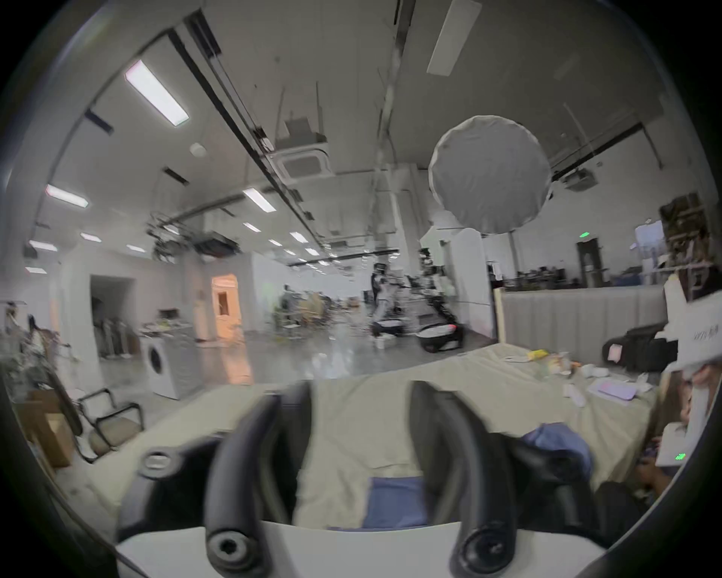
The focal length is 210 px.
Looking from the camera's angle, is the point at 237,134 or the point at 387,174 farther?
the point at 387,174

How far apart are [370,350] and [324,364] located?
0.901 metres

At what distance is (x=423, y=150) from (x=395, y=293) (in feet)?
15.123

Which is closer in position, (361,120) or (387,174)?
(361,120)

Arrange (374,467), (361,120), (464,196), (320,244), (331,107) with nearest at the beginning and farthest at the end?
(374,467) → (464,196) → (331,107) → (361,120) → (320,244)

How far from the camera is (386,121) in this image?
3.449 meters

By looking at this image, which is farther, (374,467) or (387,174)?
(387,174)

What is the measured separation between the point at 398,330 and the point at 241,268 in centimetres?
569.2

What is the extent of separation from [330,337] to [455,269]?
3439 mm

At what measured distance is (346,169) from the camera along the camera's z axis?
20.920 feet

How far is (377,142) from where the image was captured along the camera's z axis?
203.34 inches

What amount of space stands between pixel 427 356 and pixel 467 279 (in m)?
1.568

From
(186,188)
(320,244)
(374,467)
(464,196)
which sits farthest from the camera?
(320,244)

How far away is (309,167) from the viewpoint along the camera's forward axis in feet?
10.785

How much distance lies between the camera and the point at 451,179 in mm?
1216

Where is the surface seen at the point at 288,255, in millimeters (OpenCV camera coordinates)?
(-2703, -1276, 7646)

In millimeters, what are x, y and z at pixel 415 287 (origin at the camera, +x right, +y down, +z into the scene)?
(772, -37, 3007)

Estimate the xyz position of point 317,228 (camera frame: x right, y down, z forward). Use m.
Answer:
(-1.777, -2.463, 8.269)

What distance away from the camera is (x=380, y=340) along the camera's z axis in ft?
11.987

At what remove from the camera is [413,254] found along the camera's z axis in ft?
20.395

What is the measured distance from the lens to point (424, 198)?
20.529ft

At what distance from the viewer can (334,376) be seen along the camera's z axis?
258.6 cm

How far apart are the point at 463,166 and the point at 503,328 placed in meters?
1.103
